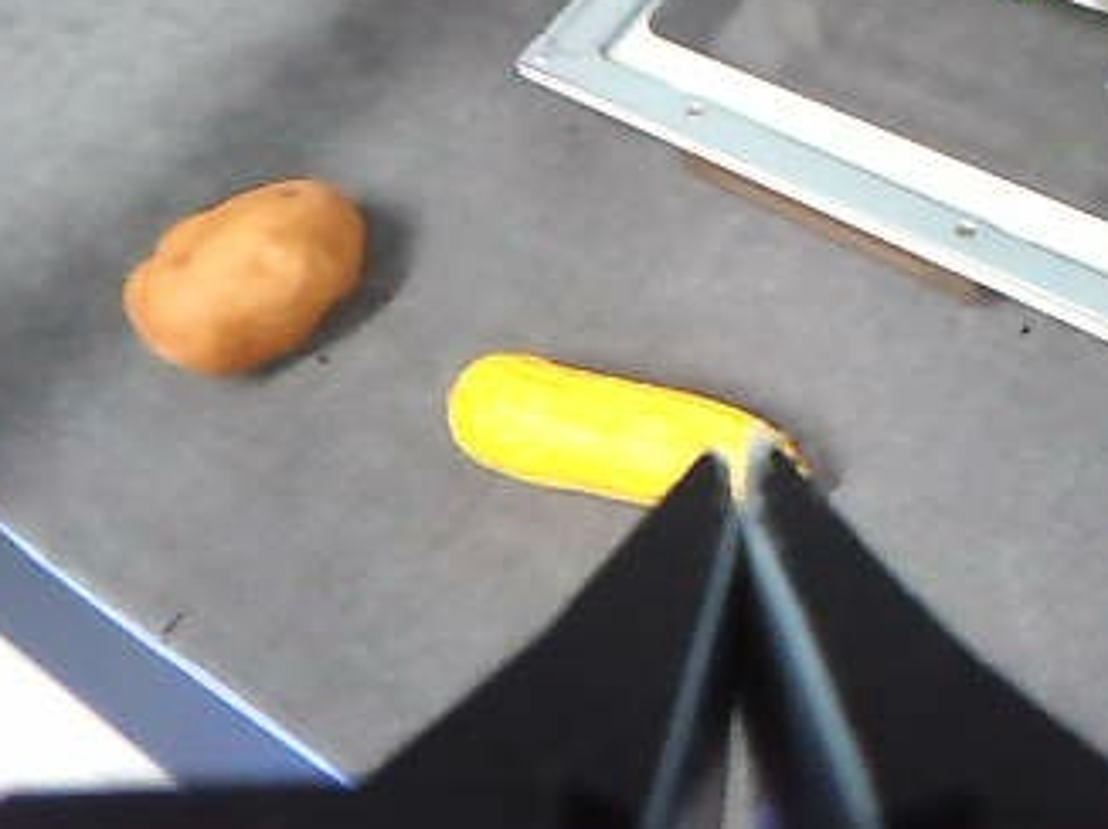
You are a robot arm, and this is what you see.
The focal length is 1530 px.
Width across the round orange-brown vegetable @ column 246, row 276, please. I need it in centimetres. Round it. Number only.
6
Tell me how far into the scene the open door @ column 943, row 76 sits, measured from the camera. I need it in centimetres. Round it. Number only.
64
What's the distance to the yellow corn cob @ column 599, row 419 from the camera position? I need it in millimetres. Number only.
533
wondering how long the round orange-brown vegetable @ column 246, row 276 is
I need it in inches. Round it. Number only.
4
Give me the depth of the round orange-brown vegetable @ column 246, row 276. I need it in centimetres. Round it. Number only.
58
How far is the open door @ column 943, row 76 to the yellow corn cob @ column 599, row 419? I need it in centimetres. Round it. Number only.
21
